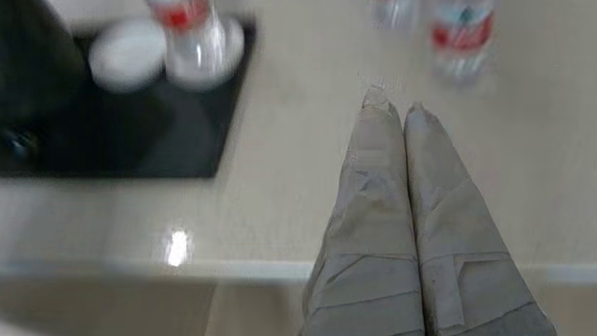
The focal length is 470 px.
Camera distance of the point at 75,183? Maybe 0.536 metres.
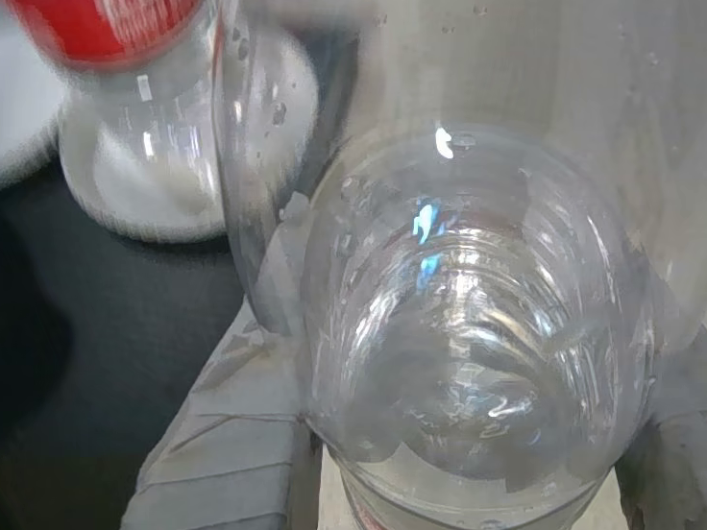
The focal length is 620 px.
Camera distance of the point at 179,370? Maybe 0.223 metres.
